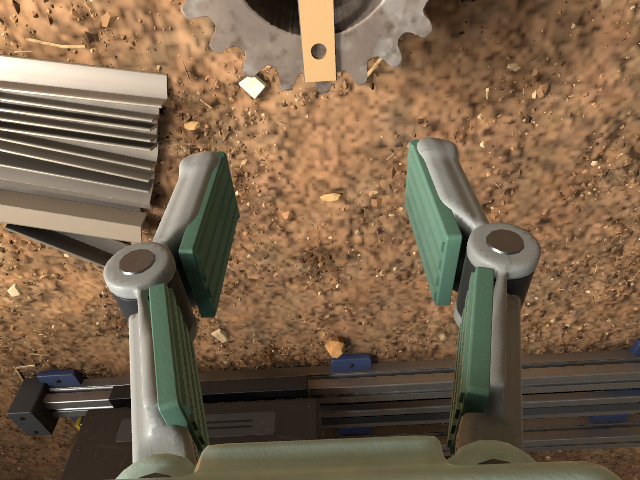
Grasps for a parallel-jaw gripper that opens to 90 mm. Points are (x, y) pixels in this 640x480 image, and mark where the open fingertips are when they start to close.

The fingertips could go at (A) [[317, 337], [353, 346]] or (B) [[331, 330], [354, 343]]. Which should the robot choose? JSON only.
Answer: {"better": "A", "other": "slips"}

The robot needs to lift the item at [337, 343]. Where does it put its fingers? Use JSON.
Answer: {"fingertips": [[318, 342], [351, 341]]}

